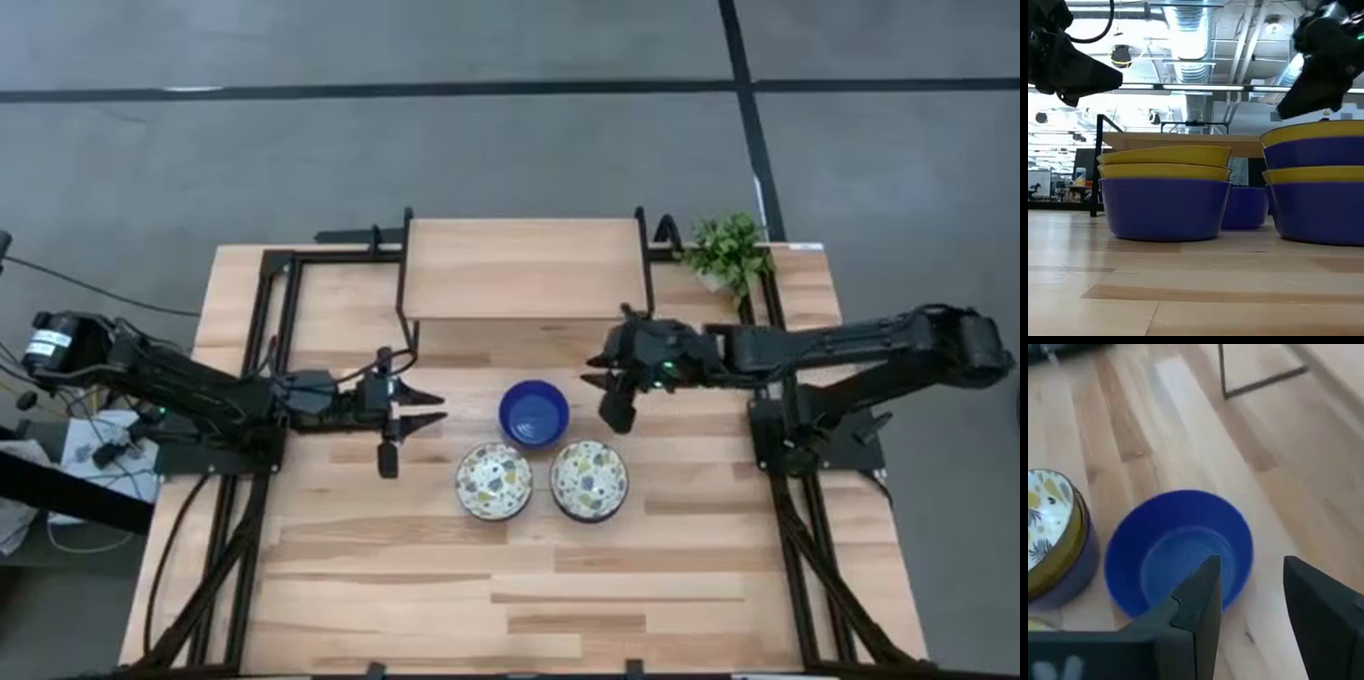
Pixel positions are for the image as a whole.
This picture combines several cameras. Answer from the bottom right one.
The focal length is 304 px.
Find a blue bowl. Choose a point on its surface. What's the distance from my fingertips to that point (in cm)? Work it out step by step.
Where the fingertips would meet: at (1252, 565), depth: about 10.9 cm
Blue bowl: at (1177, 563), depth: about 28.3 cm
Ahead = object depth - fingertip depth = 28.3 - 10.9 = 17.4 cm
Right of the fingertips: about -5.3 cm
Down from the fingertips: about 2.8 cm
Straight-line distance = sqrt(ahead^2 + right^2 + down^2) = sqrt(17.4^2 + (-5.3)^2 + 2.8^2) = 18.4 cm
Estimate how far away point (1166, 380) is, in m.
0.44
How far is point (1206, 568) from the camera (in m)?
0.09
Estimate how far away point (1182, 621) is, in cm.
6.2
